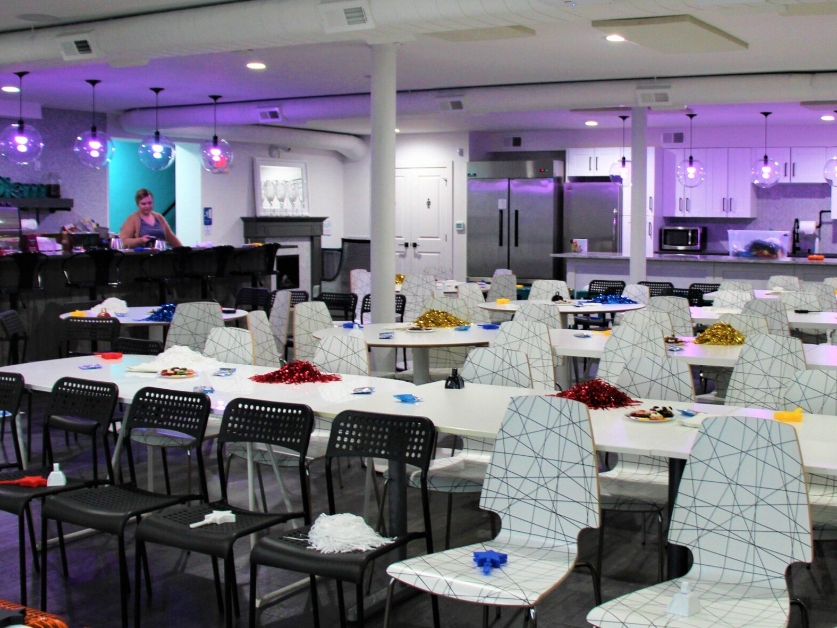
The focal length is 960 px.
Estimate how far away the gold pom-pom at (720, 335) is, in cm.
621.9
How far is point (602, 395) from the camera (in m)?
4.129
